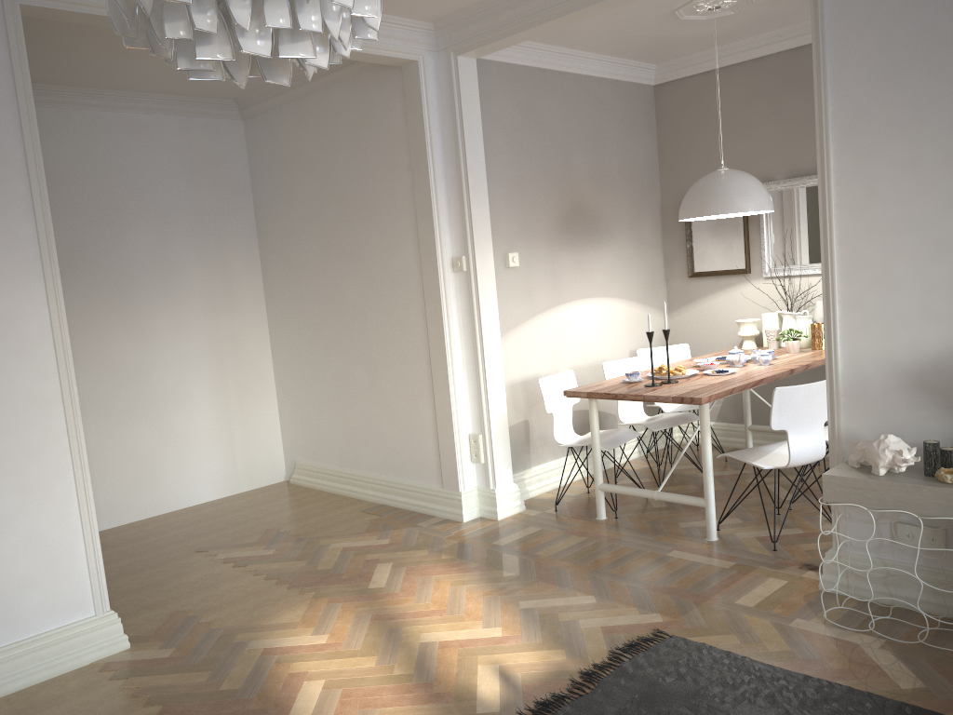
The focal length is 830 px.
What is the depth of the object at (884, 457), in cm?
299.1
